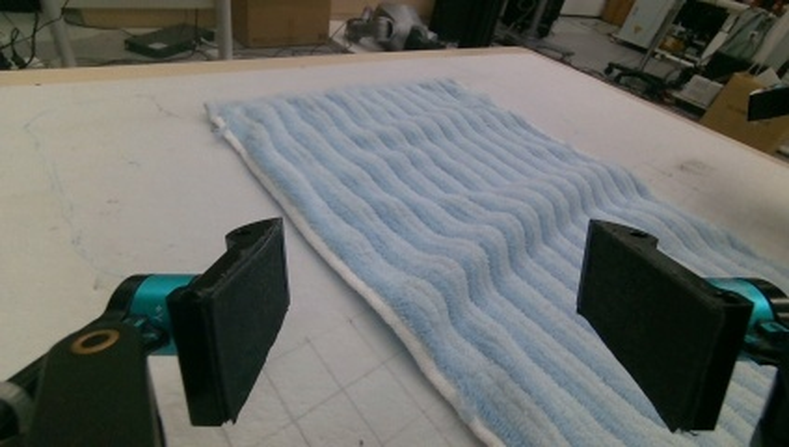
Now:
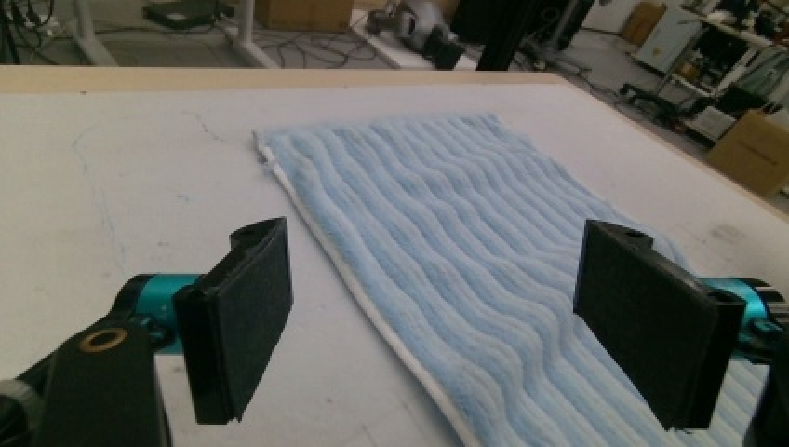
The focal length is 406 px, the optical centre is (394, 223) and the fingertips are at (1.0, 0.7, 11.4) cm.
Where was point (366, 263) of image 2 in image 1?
[313, 205]
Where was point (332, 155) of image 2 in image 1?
[284, 120]
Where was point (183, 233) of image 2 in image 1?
[133, 192]
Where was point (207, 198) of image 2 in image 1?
[158, 162]
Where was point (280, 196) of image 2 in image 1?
[232, 157]
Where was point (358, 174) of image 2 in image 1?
[310, 134]
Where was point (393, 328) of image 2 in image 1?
[339, 256]
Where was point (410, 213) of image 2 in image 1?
[361, 162]
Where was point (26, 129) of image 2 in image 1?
out of view
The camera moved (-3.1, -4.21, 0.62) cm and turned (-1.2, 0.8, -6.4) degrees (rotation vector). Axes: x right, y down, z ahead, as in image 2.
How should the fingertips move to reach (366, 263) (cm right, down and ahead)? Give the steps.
In image 1: (313, 205)
Lens distortion: small
Without the rotation = (313, 205) rotated by (1.2, -0.8, 6.4) degrees = (310, 187)
Disparity in y = 187 − 263 = -76 px
Pixels from centre = 187 − 223 = -36 px
Depth = (focal length × move down − pixels from centre × move ahead) ÷ disparity = (406 × (-4.21) − (-36) × 0.62) ÷ (-76) = (-1709.26 − (-22.32)) ÷ (-76) = -1686.94 ÷ (-76) = 22.2 cm
Right of the camera = (x − centre x) × depth ÷ focal length = (366 − 394) × 22.2 ÷ 406 = -1.5 cm
Down from the camera = (y − centre y) × depth ÷ focal length = (263 − 223) × 22.2 ÷ 406 = 2.2 cm
Offset = (right, down, depth) − fingertips = (-1.5, 2.2, 22.2) − (1.0, 0.7, 11.4) = (-2.5, 1.5, 10.8) cm
Between the fingers? no
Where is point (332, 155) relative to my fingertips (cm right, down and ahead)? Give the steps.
In image 1: (284, 120)
Lens distortion: small
Without the rotation = (284, 120) rotated by (1.2, -0.8, 6.4) degrees = (290, 98)
Disparity in y = 98 − 155 = -57 px
Pixels from centre = 98 − 223 = -125 px
Depth = (focal length × move down − pixels from centre × move ahead) ÷ disparity = (406 × (-4.21) − (-125) × 0.62) ÷ (-57) = (-1709.26 − (-77.5)) ÷ (-57) = -1631.76 ÷ (-57) = 28.6 cm
Right of the camera = (x − centre x) × depth ÷ focal length = (332 − 394) × 28.6 ÷ 406 = -4.4 cm
Down from the camera = (y − centre y) × depth ÷ focal length = (155 − 223) × 28.6 ÷ 406 = -4.8 cm
Offset = (right, down, depth) − fingertips = (-4.4, -4.8, 28.6) − (1.0, 0.7, 11.4) = (-5.4, -5.5, 17.2) cm
Between the fingers? no
